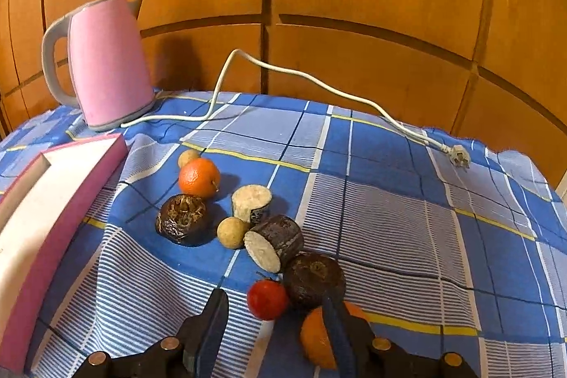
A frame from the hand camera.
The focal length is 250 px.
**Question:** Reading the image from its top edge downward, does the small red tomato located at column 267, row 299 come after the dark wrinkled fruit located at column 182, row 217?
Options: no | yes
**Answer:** yes

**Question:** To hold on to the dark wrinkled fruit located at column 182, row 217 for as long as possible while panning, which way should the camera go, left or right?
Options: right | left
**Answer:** left

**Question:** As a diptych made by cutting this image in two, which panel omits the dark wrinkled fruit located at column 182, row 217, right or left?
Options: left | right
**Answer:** right

